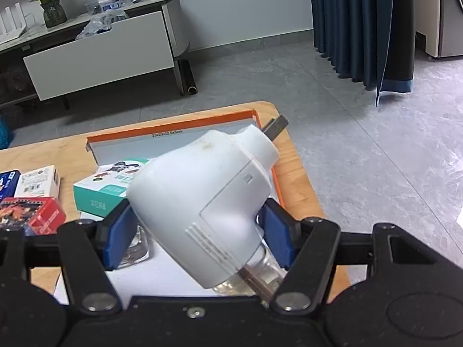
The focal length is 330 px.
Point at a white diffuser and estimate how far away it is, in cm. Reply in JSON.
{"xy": [207, 205], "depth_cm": 11.5}
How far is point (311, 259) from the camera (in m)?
0.073
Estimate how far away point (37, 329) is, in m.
0.045
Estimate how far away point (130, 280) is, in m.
0.285
